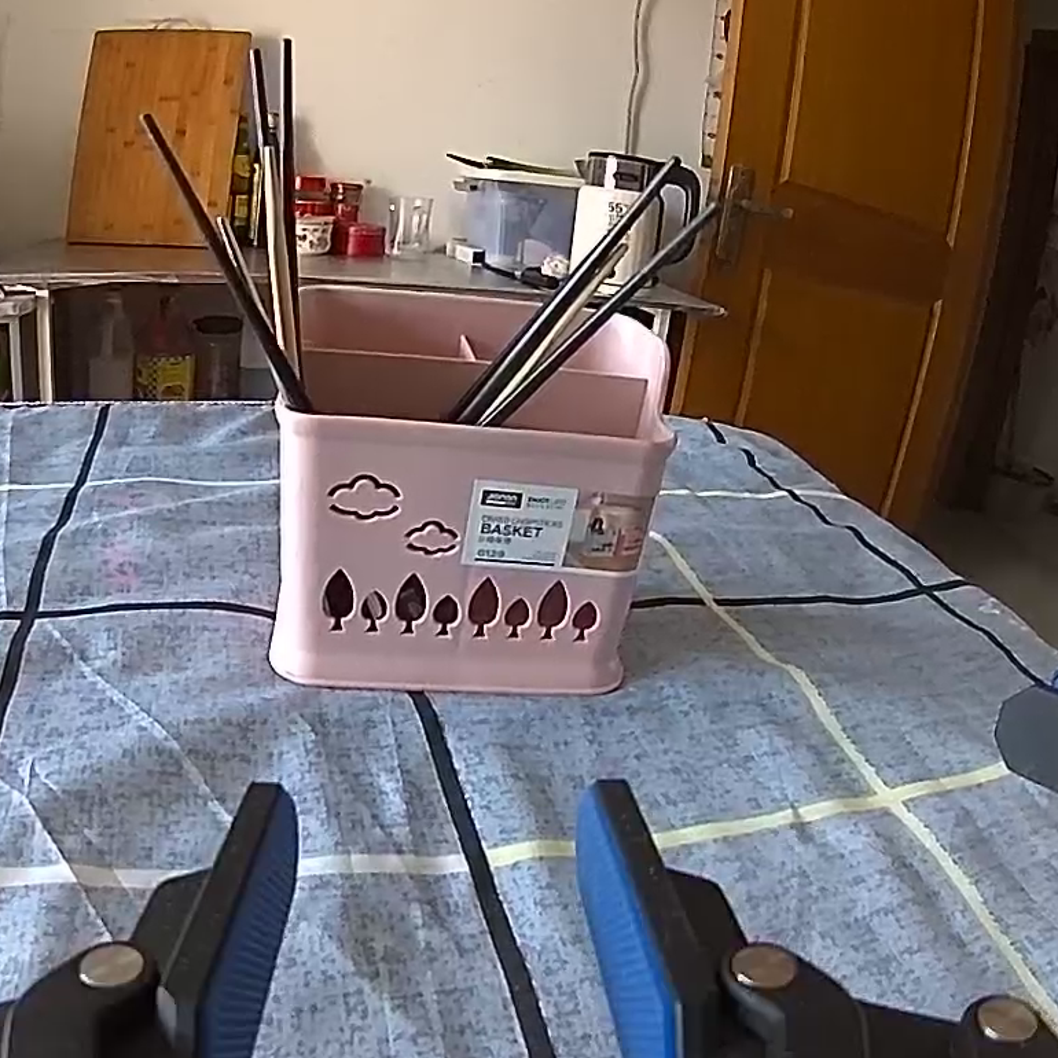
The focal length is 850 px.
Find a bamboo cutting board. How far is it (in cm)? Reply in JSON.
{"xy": [172, 72], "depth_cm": 129.7}
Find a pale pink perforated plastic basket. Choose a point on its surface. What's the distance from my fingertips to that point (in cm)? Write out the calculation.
Where the fingertips would meet: at (429, 807), depth ≈ 13.1 cm
Pale pink perforated plastic basket: at (410, 587), depth ≈ 31.7 cm
Ahead = object depth - fingertip depth = 31.7 - 13.1 = 18.6 cm
Right of the fingertips ≈ -0.8 cm
Down from the fingertips ≈ -3.5 cm
Total distance = √(ahead² + right² + down²) = √(18.6² + (-0.8)² + (-3.5)²) = 18.9 cm
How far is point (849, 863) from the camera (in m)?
0.254
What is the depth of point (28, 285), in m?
1.070
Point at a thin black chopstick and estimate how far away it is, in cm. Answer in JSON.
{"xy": [294, 395], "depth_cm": 29.0}
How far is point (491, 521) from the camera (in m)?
0.303
